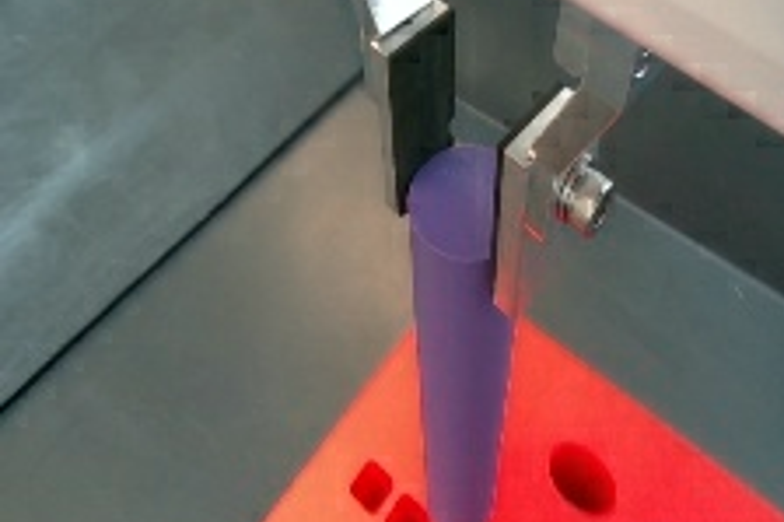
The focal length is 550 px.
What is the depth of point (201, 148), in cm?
44.7
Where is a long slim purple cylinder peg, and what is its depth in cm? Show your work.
Pixel: (463, 341)
Opposite edges: (417, 347), (508, 341)
Apparent size = √((508 − 417)² + (347 − 341)²) = 91 px
Real size ≈ 2.7 cm
Depth = focal length × real size ÷ apparent size = 550 × 2.7 ÷ 91 = 16.3 cm
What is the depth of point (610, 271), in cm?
40.9
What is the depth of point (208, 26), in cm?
45.5
